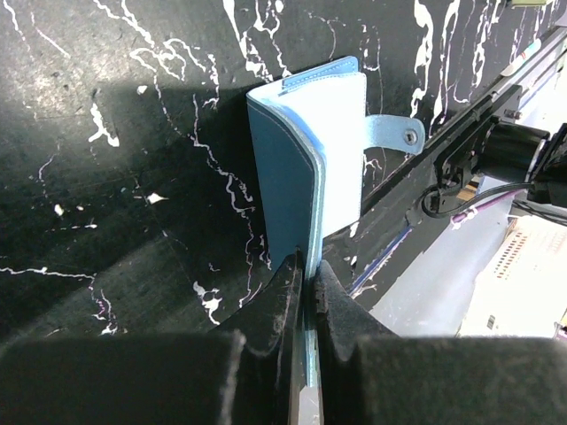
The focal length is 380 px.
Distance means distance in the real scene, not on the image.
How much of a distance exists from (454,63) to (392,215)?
13.7 centimetres

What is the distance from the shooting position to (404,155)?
30.3cm

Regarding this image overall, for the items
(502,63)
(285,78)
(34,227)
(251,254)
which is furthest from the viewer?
(502,63)

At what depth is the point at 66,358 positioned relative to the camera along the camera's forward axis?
0.110ft

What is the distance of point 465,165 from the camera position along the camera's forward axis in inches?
15.07

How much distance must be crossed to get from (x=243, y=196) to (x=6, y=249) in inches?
3.82

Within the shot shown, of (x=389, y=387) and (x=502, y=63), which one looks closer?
(x=389, y=387)

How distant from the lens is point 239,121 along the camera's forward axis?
6.91 inches

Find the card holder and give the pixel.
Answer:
(324, 150)

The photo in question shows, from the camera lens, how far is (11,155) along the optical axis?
0.12 metres

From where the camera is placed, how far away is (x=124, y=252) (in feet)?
0.52

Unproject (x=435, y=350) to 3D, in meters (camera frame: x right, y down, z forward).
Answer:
(0.013, 0.012, 0.032)

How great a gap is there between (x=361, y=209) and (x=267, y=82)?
0.14m

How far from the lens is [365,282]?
33.5 cm

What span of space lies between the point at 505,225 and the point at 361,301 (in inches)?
20.28

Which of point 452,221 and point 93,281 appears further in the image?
point 452,221

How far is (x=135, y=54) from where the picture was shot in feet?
0.44

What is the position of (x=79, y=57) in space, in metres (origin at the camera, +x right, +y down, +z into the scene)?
(-0.063, -0.048, 0.123)
